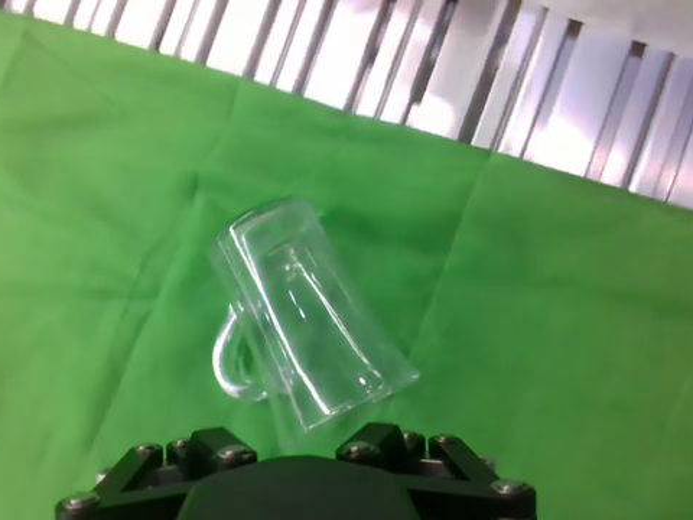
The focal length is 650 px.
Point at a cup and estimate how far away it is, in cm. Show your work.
Position in the image: (308, 356)
Edge pixels: (224, 231), (341, 413)
Apparent size = sqrt((341 - 224)^2 + (413 - 231)^2) = 216 px
True size ≈ 13.8 cm
Depth = focal length * true size / apparent size = 650 * 13.8 / 216 = 41.5 cm
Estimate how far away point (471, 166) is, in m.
0.400
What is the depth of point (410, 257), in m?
0.407
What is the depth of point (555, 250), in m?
0.387
